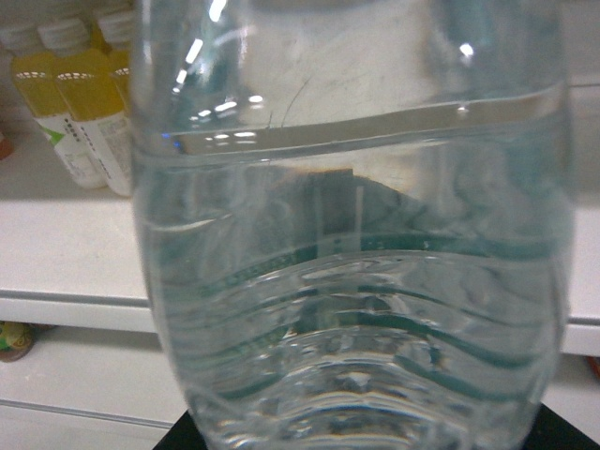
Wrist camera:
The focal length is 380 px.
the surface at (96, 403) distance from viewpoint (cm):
58.1
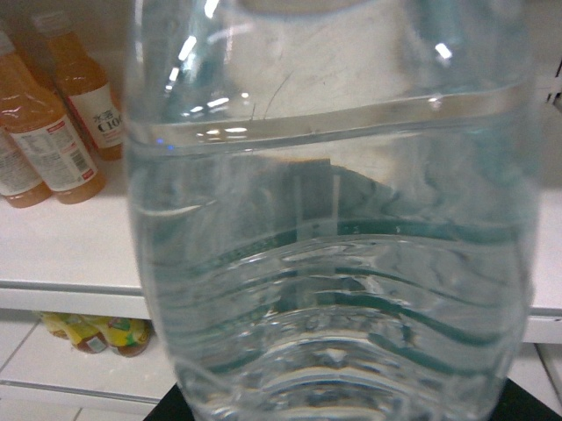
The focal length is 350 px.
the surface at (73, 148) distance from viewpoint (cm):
42.8
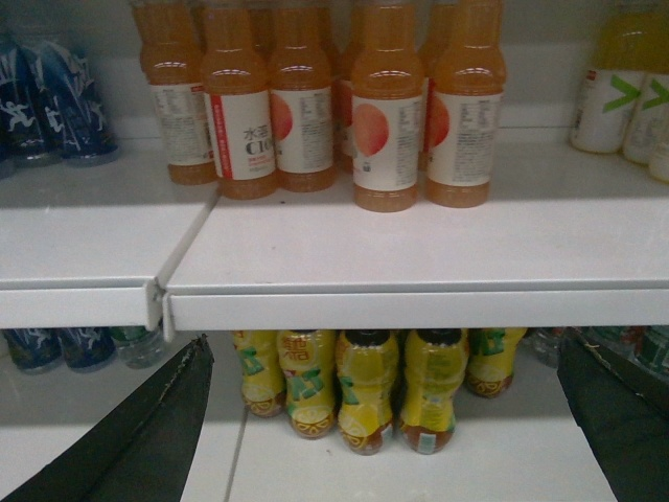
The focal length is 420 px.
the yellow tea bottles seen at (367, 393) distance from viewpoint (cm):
44.3
